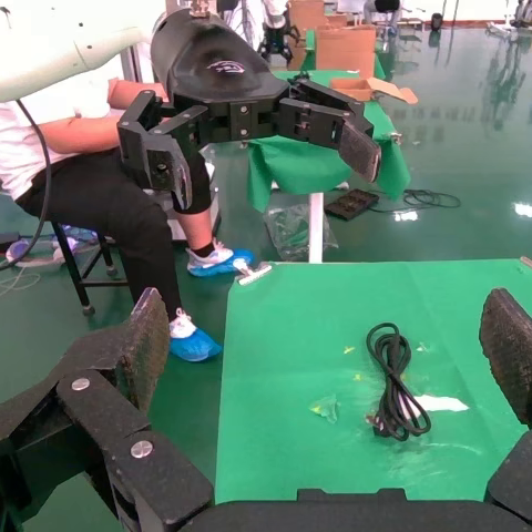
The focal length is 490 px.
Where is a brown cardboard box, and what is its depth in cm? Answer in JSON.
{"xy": [345, 44], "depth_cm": 298.5}
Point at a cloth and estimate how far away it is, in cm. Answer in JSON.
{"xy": [303, 315], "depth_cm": 84.1}
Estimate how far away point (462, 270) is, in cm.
97.5
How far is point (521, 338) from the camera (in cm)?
12.3
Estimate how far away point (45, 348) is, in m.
1.757
